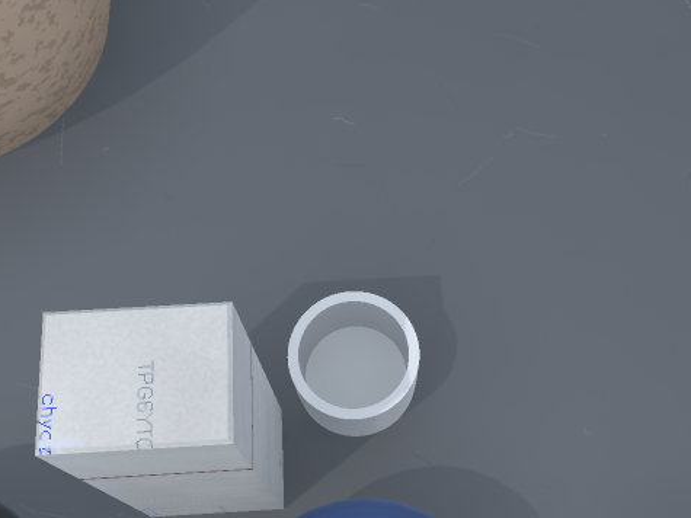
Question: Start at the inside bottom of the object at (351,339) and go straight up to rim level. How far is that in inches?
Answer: 0.8in

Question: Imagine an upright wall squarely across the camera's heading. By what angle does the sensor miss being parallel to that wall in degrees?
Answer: 70°

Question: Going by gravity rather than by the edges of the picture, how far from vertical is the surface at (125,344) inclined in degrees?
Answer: 90°

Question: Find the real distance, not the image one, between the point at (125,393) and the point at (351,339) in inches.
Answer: 4.2in

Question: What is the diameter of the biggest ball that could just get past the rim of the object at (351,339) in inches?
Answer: 1.1in

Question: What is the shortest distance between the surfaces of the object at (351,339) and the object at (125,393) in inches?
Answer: 0.2in

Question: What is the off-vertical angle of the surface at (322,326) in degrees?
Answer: 1°

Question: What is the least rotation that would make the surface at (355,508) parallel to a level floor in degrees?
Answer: 67°

